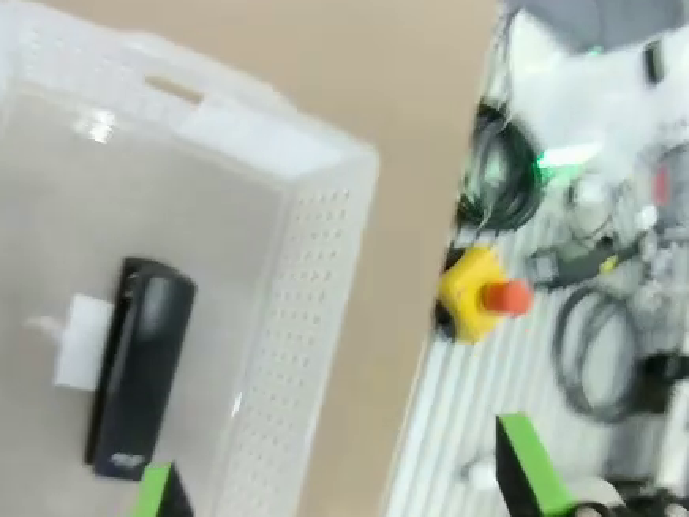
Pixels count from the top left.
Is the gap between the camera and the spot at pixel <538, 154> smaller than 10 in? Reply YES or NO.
NO
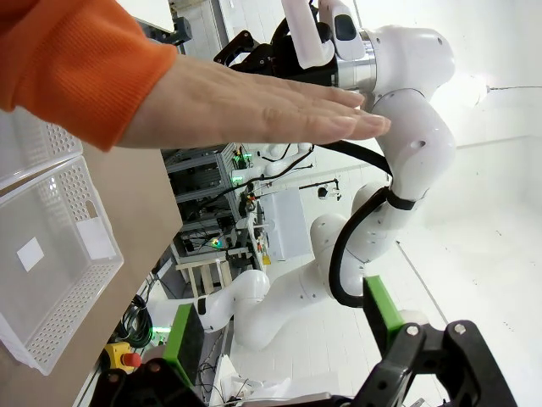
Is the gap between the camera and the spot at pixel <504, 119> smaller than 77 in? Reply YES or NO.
NO
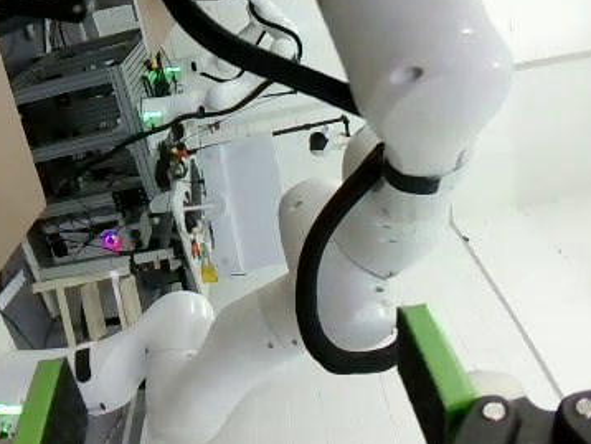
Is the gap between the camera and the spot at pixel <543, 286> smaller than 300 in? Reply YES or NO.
YES
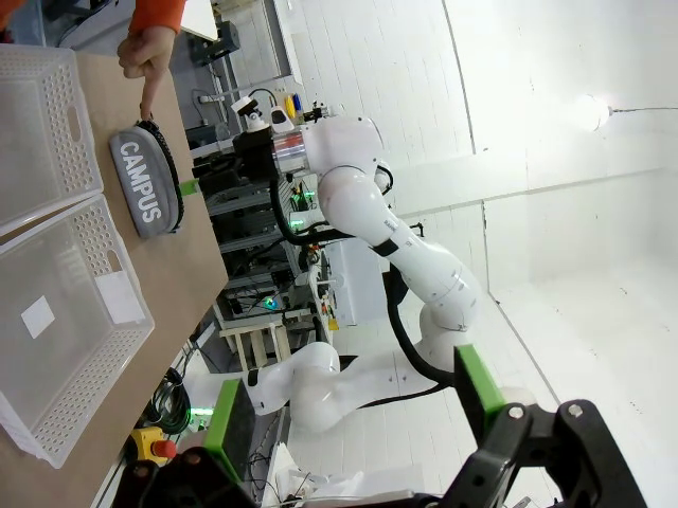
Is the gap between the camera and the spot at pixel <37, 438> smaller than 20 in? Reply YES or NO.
YES
